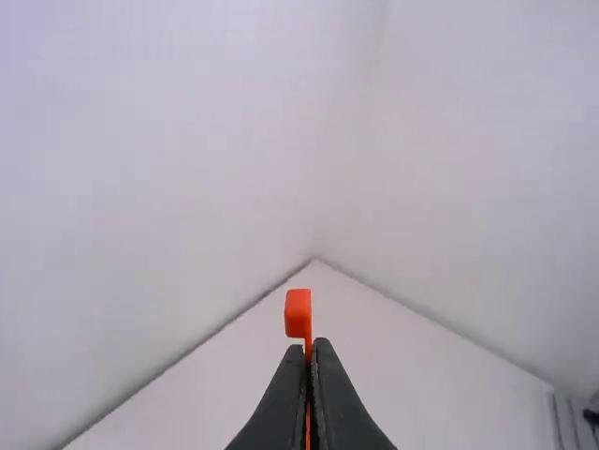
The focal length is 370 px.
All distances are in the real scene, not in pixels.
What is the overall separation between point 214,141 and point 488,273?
73.3 centimetres

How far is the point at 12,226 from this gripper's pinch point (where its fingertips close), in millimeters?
357

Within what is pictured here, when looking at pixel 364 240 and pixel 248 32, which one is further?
pixel 364 240

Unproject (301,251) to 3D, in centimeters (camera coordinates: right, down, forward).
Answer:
(-1.6, 6.4, 101.5)

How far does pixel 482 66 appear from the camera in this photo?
793 millimetres

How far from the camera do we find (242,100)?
0.538 m

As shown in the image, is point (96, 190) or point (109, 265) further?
point (109, 265)

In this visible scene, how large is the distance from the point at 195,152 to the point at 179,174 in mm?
38

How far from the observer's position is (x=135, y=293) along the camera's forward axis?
50.6 cm

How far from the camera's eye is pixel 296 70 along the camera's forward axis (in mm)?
625

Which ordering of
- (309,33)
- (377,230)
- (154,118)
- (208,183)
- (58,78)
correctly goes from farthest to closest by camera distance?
(377,230) > (309,33) > (208,183) > (154,118) > (58,78)

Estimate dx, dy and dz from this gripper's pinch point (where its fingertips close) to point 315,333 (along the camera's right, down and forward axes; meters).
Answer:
(0.018, 0.200, 0.726)

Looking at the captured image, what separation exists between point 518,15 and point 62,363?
0.993 meters

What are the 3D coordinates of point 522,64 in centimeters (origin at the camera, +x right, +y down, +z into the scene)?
(45.1, -34.4, 75.8)

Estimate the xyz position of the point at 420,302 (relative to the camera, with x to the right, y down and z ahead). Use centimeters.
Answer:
(31.2, 20.3, 100.7)

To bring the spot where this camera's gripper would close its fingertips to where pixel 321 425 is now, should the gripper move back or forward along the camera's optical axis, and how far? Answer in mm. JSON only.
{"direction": "back", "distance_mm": 37}

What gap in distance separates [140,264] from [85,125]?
20.6cm

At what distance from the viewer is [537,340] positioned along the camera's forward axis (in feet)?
2.904

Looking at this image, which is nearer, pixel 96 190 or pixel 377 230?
pixel 96 190

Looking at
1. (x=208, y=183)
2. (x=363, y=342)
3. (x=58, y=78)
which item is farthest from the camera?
(x=363, y=342)

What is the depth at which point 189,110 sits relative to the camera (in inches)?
18.00

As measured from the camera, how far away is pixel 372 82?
2.999 feet

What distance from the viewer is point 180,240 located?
1.781ft

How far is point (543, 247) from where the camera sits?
2.721 feet

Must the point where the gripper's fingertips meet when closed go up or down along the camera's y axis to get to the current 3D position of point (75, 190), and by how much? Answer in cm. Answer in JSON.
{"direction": "up", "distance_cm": 7.3}

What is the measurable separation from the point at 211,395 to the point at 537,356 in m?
0.783

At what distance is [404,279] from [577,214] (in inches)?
16.78
